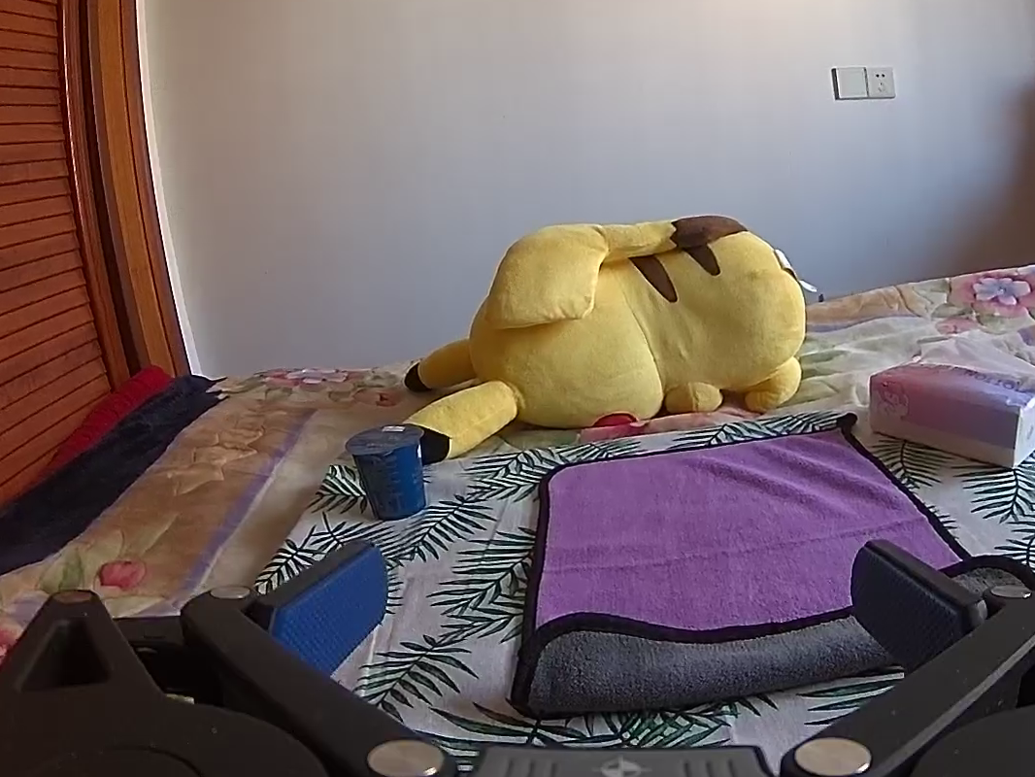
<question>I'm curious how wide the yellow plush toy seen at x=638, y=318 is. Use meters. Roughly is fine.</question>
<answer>Best guess: 0.22 m.</answer>
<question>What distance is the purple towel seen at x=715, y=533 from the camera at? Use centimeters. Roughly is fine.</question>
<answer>Maybe 51 cm.</answer>
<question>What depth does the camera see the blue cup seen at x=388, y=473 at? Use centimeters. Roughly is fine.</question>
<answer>About 57 cm from the camera.</answer>
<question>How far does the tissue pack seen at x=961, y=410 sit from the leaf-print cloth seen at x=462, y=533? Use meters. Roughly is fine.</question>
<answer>Close to 0.43 m.</answer>
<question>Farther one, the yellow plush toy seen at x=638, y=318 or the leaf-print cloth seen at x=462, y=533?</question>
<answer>I think the yellow plush toy.</answer>
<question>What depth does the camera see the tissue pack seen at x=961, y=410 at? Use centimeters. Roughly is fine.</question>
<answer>57 cm or so.</answer>
